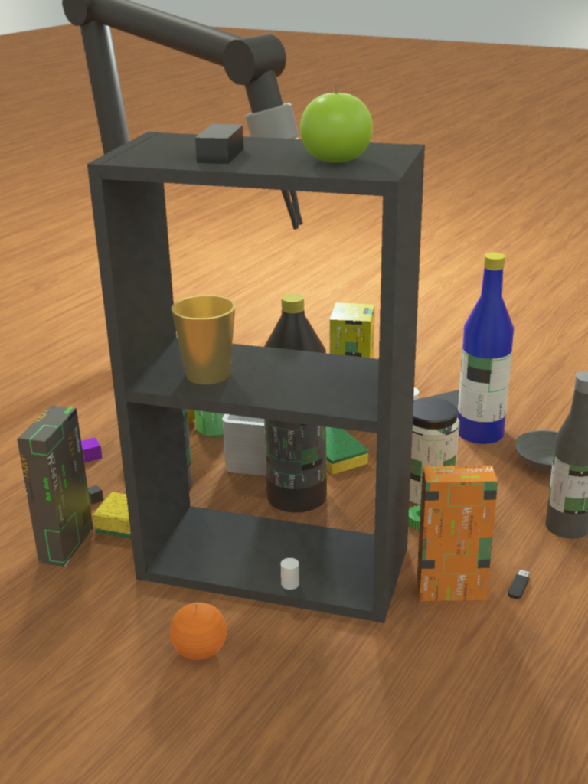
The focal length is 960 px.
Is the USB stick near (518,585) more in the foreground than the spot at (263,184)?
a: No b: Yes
a: No
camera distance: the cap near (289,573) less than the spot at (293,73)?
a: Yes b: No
a: Yes
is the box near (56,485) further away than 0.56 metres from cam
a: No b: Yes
b: Yes
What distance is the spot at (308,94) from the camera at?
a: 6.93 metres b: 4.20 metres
b: 4.20 metres
